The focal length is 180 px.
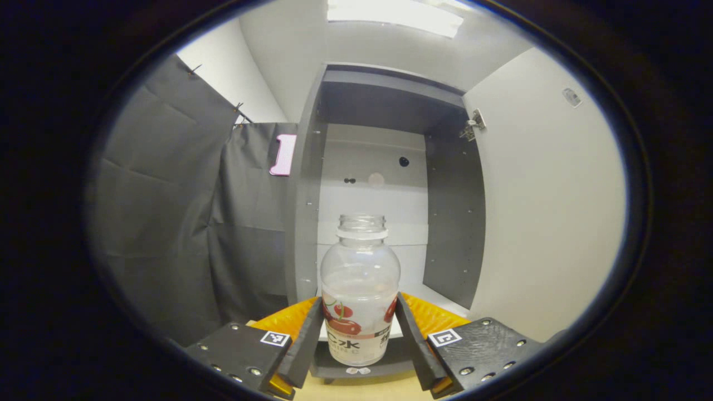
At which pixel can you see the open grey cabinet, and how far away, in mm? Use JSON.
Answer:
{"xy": [384, 184], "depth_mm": 544}

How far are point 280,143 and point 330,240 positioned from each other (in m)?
0.894

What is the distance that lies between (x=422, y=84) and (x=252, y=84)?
86.51 inches

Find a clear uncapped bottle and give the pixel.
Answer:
(360,290)

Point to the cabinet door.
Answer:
[551,195]

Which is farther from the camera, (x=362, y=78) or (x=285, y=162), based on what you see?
(x=285, y=162)

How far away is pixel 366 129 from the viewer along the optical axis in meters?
0.564

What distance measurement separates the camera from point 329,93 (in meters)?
0.341

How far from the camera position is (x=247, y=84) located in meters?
1.293

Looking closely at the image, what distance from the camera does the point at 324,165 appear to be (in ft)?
1.742

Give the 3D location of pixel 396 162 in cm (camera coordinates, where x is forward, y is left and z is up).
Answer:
(56.0, -12.8, 14.8)

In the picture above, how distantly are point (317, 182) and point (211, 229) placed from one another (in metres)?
0.764

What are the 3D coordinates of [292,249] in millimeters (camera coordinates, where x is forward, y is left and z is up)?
(207, 82, -67)

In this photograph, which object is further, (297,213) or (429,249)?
(429,249)

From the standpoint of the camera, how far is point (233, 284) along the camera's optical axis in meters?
0.656

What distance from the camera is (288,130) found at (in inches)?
43.18

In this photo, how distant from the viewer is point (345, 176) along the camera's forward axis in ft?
1.755

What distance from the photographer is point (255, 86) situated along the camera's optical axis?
58.15 inches

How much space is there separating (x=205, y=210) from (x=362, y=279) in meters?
1.006
